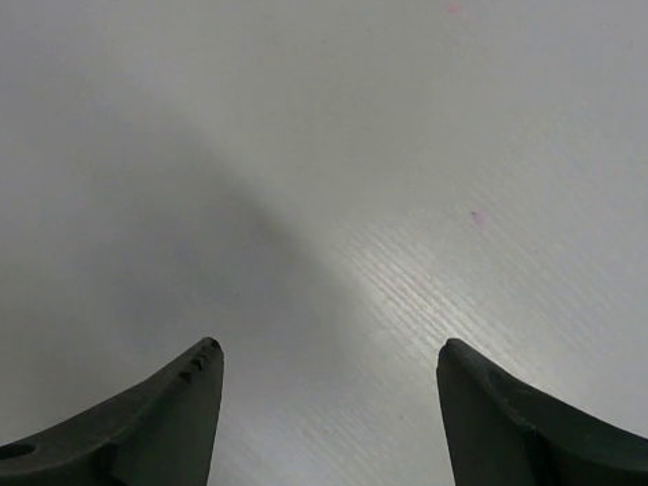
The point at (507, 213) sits 28.1 centimetres from the camera.
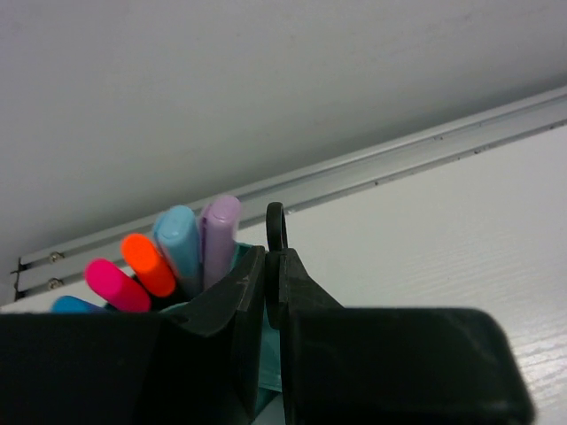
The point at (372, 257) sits 29.1 centimetres from the camera.
